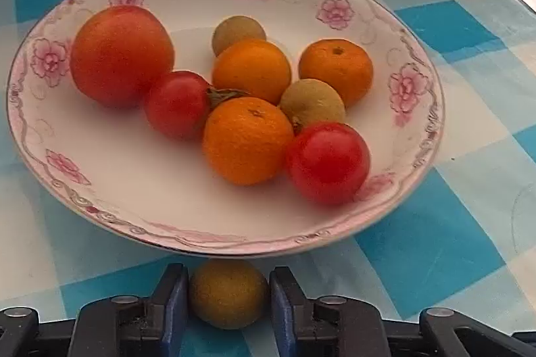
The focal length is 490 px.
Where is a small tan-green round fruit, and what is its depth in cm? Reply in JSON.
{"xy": [227, 291], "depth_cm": 14.5}
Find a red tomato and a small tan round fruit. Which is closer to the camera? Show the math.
Red tomato: at (326, 161), depth ≈ 16.1 cm
Small tan round fruit: at (308, 102), depth ≈ 18.8 cm
Comparison: 16.1 < 18.8
Closer to the camera: red tomato
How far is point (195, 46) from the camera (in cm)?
24.0
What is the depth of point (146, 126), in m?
0.206
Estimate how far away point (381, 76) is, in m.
0.222
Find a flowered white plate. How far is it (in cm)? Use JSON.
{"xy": [147, 187], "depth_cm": 18.6}
